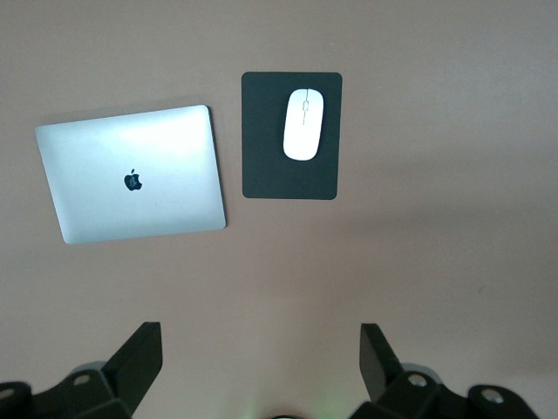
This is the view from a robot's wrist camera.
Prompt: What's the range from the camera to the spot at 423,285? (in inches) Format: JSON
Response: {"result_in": 24.4}

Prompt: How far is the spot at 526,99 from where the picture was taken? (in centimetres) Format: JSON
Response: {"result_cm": 54.5}

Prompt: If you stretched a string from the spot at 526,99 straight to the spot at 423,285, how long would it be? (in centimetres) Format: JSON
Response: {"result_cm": 35.4}

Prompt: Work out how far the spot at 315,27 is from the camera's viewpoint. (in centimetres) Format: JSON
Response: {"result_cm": 53.3}

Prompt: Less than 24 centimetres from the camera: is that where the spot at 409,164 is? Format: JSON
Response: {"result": false}

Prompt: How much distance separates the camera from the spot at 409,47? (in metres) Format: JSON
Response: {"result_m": 0.535}

